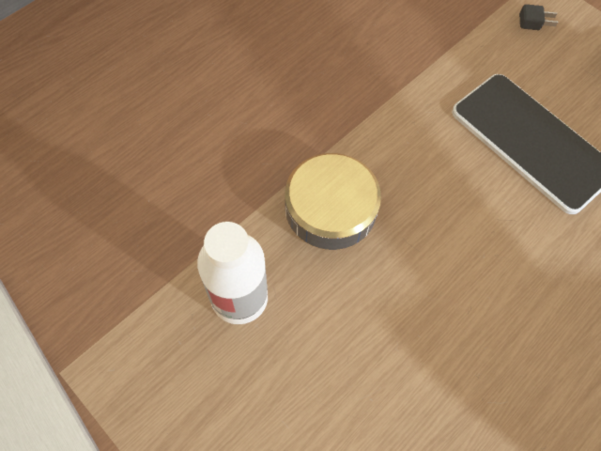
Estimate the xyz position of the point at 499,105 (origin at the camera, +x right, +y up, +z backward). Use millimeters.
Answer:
(200, 121, -583)

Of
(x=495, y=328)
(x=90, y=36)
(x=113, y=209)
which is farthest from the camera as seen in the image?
(x=90, y=36)

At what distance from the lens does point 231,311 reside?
1.495 feet

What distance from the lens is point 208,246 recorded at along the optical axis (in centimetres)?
39.1

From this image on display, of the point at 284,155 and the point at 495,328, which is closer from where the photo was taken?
the point at 495,328

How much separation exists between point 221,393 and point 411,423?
0.505 ft

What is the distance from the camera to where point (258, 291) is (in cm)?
44.2

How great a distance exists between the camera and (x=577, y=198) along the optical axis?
539 mm

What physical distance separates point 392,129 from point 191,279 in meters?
0.25

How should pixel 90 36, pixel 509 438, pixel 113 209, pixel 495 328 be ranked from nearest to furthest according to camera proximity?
pixel 509 438 → pixel 495 328 → pixel 113 209 → pixel 90 36

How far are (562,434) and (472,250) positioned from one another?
0.17m

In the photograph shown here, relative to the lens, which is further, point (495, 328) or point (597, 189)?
point (597, 189)

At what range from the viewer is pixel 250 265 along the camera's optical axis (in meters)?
0.41

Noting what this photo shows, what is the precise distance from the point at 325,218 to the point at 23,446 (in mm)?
294

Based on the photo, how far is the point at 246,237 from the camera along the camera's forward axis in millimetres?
395

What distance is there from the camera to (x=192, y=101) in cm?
58.8

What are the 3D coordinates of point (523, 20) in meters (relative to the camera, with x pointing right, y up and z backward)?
(0.243, 0.223, -0.628)

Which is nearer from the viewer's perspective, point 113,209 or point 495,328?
point 495,328

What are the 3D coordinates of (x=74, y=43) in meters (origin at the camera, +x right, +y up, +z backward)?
(-0.241, 0.194, -0.617)

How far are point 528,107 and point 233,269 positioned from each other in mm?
363

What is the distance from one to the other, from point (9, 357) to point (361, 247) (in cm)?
30.6

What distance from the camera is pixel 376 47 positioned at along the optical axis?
0.62 m

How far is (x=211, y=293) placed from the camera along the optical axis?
16.95 inches
